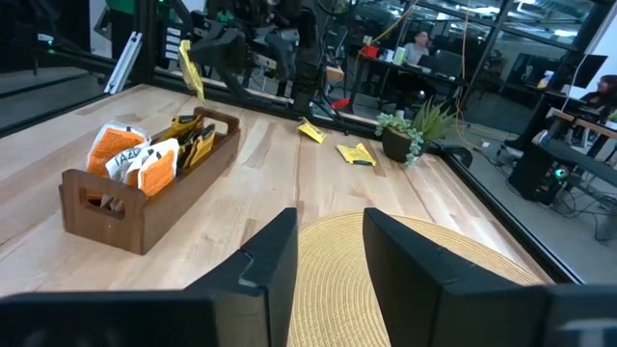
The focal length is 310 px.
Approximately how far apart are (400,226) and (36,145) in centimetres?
47.7

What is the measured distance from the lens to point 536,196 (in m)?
3.02

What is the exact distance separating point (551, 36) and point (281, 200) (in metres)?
4.69

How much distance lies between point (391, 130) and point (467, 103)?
13.600 ft

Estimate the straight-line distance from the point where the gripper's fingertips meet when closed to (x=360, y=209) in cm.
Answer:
34.7

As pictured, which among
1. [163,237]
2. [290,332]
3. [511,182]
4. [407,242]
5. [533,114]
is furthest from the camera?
[533,114]

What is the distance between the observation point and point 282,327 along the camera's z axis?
7.6 centimetres

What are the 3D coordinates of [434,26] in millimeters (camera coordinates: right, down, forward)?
(1590, -1806, 3852)

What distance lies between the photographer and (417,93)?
405.2 cm

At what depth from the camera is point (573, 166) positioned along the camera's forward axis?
2859mm

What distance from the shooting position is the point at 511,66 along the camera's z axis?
12.757 ft

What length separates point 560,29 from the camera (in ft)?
11.88

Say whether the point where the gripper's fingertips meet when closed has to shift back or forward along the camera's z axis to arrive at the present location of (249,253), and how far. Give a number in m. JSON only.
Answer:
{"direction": "back", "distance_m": 0.038}

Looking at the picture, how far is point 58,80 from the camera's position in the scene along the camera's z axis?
62.4 cm

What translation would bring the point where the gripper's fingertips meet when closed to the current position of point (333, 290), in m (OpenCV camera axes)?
(0.015, 0.094, 0.188)

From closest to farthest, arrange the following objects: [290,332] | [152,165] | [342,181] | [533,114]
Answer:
1. [290,332]
2. [152,165]
3. [342,181]
4. [533,114]

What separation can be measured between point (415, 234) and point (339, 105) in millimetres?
728

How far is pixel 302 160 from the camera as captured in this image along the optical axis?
54.9 cm

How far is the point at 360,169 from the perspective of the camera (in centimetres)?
57.7

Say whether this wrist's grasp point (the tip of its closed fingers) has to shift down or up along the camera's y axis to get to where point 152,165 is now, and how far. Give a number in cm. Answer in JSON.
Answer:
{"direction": "up", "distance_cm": 2.5}

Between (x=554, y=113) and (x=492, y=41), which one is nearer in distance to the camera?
(x=554, y=113)

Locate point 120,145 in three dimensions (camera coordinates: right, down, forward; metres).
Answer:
(-0.169, -0.025, 0.282)

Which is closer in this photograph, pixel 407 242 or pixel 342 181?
pixel 407 242

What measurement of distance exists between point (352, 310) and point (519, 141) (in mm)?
4392

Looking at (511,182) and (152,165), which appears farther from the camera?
(511,182)

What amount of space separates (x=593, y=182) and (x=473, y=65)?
1844mm

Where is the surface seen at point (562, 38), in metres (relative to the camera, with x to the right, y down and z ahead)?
(3.006, -1.571, 3.627)
